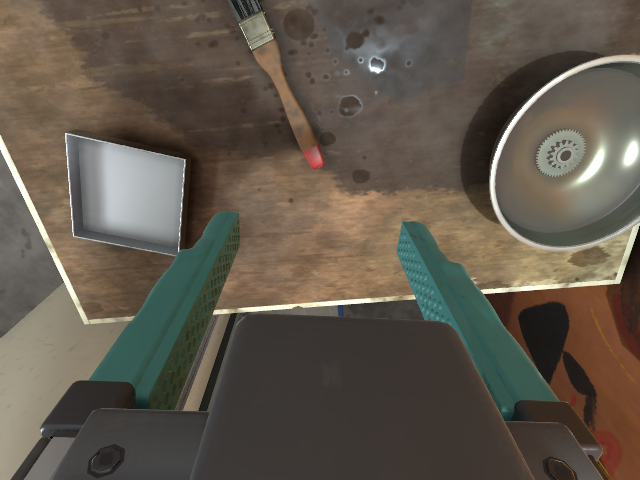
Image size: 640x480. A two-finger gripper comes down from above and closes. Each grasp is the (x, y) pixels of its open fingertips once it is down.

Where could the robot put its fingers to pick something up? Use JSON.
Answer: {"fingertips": [[67, 181], [90, 186]]}

